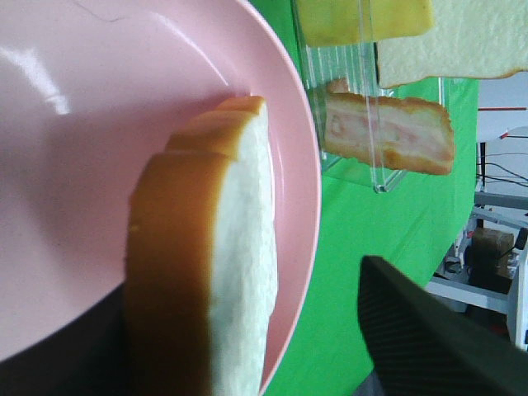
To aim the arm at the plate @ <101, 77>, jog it 5.8 centimetres to the left and 5.4 centimetres up.
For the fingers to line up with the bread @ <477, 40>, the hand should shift 15.1 centimetres to the right.
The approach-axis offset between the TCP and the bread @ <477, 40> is 19.6 centimetres.
